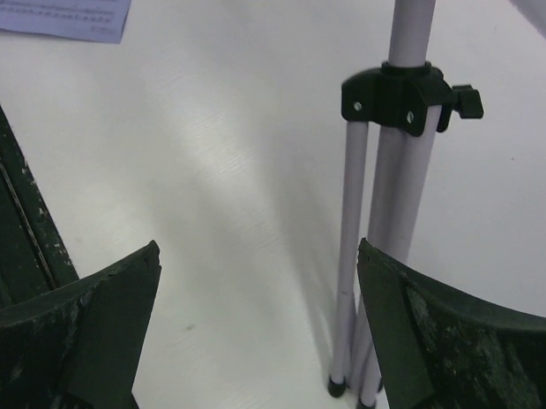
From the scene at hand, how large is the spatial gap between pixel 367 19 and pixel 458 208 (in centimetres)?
29.7

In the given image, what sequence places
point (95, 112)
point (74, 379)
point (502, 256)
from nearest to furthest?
point (74, 379), point (502, 256), point (95, 112)

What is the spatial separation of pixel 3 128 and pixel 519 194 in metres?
0.679

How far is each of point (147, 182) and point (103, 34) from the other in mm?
238

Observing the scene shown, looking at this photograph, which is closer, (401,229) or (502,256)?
(401,229)

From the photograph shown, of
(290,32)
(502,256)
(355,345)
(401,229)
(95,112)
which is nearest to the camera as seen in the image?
(401,229)

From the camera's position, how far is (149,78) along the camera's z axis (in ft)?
1.559

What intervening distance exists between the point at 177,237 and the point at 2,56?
0.372 meters

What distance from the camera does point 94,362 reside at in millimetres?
94

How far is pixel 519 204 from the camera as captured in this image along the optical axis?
42.7 cm

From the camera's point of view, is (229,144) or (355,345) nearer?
(355,345)

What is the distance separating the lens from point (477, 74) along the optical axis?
1.564ft

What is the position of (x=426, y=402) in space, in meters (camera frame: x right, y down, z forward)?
(0.038, 0.049, 0.084)

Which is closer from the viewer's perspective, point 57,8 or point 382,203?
point 382,203

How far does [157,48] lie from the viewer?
48.8 cm

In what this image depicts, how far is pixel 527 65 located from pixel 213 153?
0.453 m

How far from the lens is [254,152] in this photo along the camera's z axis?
445mm

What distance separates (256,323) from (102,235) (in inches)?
8.38

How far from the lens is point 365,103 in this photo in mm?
197

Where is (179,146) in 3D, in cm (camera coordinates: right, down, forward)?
(-12.1, -7.5, 44.8)

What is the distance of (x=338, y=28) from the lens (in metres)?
0.496

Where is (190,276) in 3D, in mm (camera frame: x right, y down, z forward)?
(-97, 84, 404)

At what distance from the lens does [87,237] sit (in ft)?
1.363
